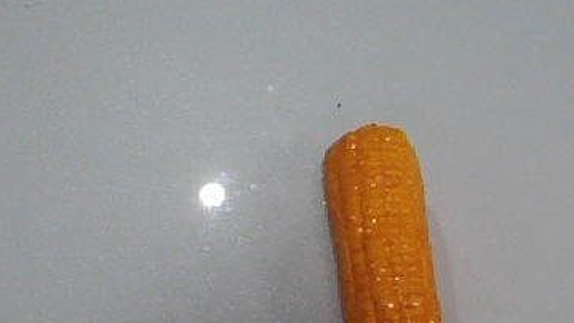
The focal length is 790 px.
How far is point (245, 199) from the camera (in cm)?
37.7
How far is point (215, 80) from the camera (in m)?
0.415
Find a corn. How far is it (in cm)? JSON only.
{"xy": [371, 170], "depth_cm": 32.9}
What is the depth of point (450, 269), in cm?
35.1
